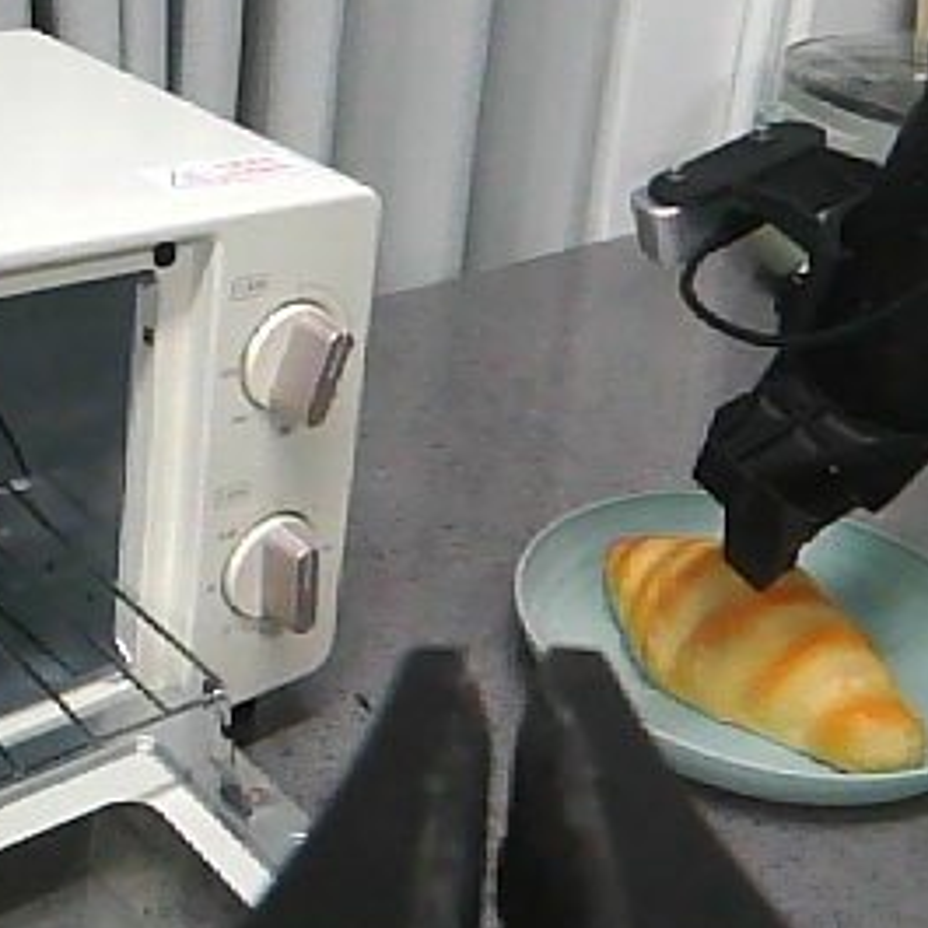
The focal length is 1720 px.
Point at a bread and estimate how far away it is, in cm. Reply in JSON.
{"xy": [775, 660], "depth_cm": 62.8}
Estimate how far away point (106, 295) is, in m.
0.525
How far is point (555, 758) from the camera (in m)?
0.095
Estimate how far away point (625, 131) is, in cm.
114.9
